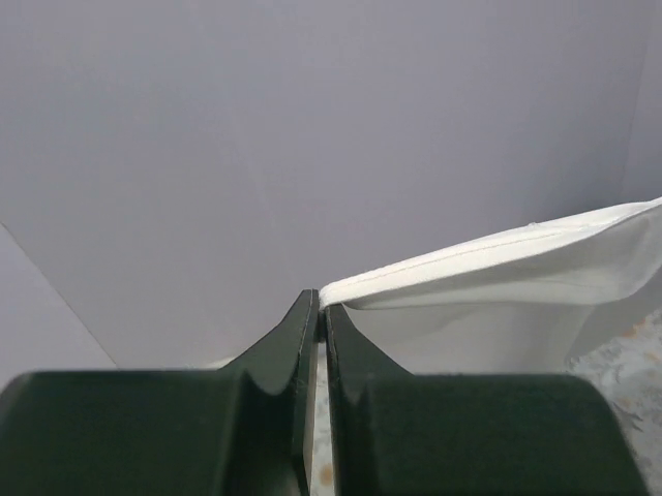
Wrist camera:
[request] Nearer to camera: pixel (114, 33), or pixel (69, 274)?
[reply] pixel (114, 33)
[request] i need the depth for pixel (67, 174)
[reply] about 0.621 m
[request] Camera-to-pixel (325, 194) range?
[reply] about 0.758 m
[request] Work out how far pixel (93, 85) is from the camera's viewpoint.
[reply] about 0.578 m
[request] the depth at pixel (419, 165)?
[reply] about 0.785 m
[request] Camera-to-pixel (253, 138) range?
[reply] about 0.676 m
